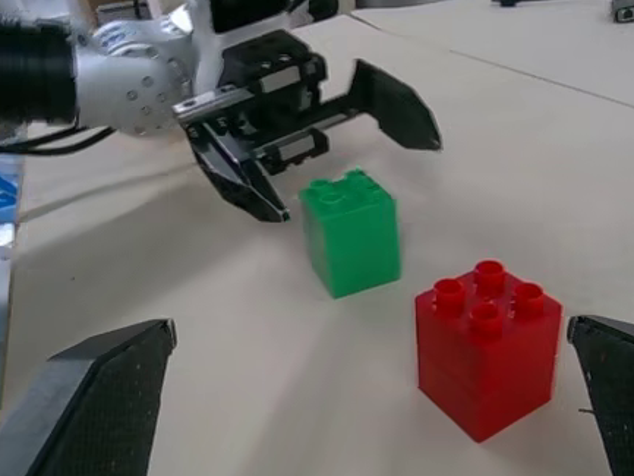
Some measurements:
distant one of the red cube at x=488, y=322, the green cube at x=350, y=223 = green cube
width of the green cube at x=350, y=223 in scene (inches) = 1.5
